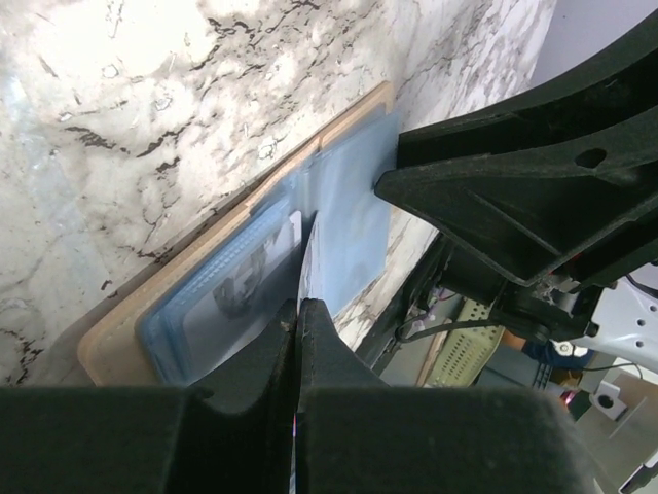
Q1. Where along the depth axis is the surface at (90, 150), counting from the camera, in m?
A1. Somewhere near 0.085 m.

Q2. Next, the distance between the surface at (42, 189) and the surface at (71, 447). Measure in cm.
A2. It comes to 6.5 cm.

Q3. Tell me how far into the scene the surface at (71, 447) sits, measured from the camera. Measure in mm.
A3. 30 mm from the camera.

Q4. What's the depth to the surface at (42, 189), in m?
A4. 0.080 m, roughly.

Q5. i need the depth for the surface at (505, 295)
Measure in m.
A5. 0.427 m or so.

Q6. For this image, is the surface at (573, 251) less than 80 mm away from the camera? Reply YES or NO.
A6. NO

